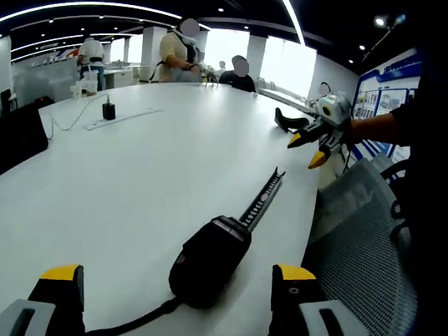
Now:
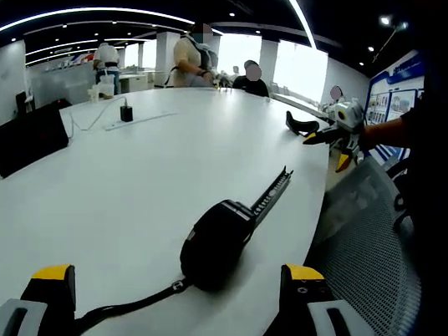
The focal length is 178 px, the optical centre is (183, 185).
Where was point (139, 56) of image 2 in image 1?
[124, 51]
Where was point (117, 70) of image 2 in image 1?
[102, 65]
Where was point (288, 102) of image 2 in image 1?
[275, 97]
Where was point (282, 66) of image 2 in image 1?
[270, 62]
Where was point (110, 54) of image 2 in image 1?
[95, 49]
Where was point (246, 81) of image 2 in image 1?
[234, 76]
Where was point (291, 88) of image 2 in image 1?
[278, 83]
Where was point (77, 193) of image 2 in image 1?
[57, 201]
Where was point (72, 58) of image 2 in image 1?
[57, 54]
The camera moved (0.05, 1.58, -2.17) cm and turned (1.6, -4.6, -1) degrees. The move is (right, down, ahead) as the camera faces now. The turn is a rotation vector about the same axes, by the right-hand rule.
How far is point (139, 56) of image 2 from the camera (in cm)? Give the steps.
Same point in image 1: (124, 51)
Lens distortion: too large to triangulate
Depth ≈ 533.8 cm
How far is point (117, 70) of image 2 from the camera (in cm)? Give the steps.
Same point in image 1: (102, 65)
Lens distortion: too large to triangulate
Depth ≈ 227.5 cm
